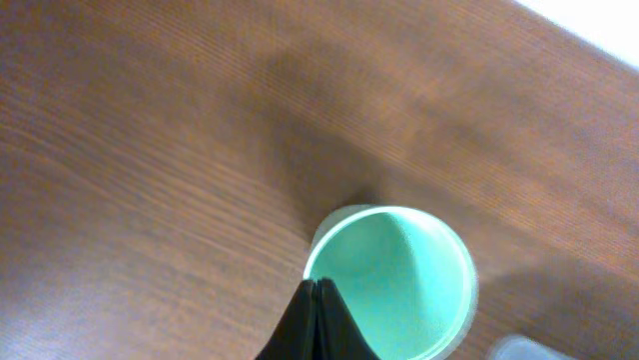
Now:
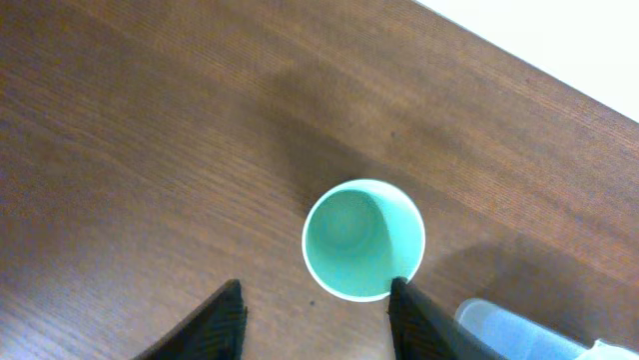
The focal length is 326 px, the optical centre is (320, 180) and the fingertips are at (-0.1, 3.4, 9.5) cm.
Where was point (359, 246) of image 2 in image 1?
[376, 275]
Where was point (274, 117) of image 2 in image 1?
[266, 112]
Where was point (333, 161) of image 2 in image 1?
[343, 168]
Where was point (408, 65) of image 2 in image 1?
[438, 44]
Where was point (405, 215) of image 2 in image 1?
[442, 248]
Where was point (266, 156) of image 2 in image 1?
[257, 162]
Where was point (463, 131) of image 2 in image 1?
[507, 129]
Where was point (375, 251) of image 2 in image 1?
[398, 283]
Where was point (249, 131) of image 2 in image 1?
[235, 130]
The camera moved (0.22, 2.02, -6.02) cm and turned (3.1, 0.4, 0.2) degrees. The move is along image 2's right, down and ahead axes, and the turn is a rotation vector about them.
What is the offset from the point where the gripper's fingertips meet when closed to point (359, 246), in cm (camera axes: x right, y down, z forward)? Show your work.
Match in image 1: (376, 275)
Lens distortion: small
Corrected for the turn = (376, 275) rotated by (-3.1, -0.4, -0.2) degrees = (375, 294)
Disparity in y = 294 - 246 = 48 px
Pixels from centre = 294 - 180 = 114 px
Depth = (focal length * move down - pixels from centre * move ahead) / disparity = (326 * 2.02 - 114 * (-6.02)) / 48 = (658.52 - (-686.28)) / 48 = 1344.8 / 48 = 28.0 cm
Right of the camera = (x - centre x) * depth / focal length = (359 - 320) * 28.0 / 326 = 3.3 cm
Down from the camera = (y - centre y) * depth / focal length = (246 - 180) * 28.0 / 326 = 5.7 cm
From the fingertips = (right, down, depth) - fingertips = (3.3, 5.7, 28.0) - (-0.1, 3.4, 9.5) = (3.4, 2.3, 18.5) cm
Would closing now pinch that exact spot? no
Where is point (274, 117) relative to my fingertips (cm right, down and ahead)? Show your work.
Match in image 1: (266, 112)
Lens distortion: small
Corrected for the turn = (266, 112) rotated by (-3.1, -0.4, -0.2) degrees = (264, 130)
Disparity in y = 130 - 117 = 13 px
Pixels from centre = 130 - 180 = -50 px
Depth = (focal length * move down - pixels from centre * move ahead) / disparity = (326 * 2.02 - (-50) * (-6.02)) / 13 = (658.52 - 301) / 13 = 357.52 / 13 = 27.5 cm
Right of the camera = (x - centre x) * depth / focal length = (274 - 320) * 27.5 / 326 = -3.9 cm
Down from the camera = (y - centre y) * depth / focal length = (117 - 180) * 27.5 / 326 = -5.3 cm
From the fingertips = (right, down, depth) - fingertips = (-3.9, -5.3, 27.5) - (-0.1, 3.4, 9.5) = (-3.8, -8.7, 18.0) cm
Would closing now pinch that exact spot? no
